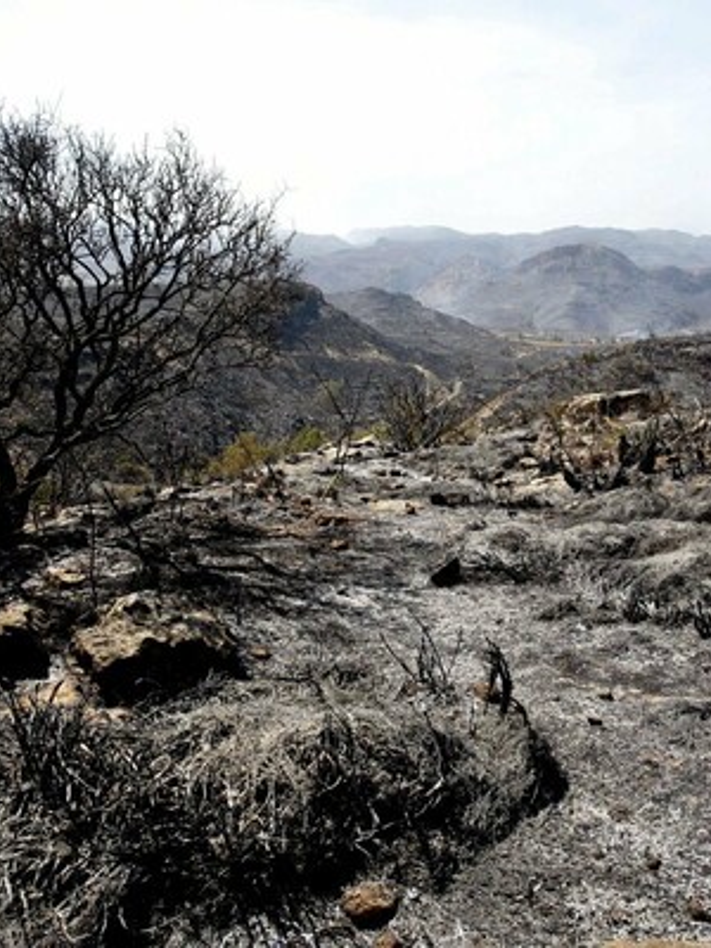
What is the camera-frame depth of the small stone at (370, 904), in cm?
284.4
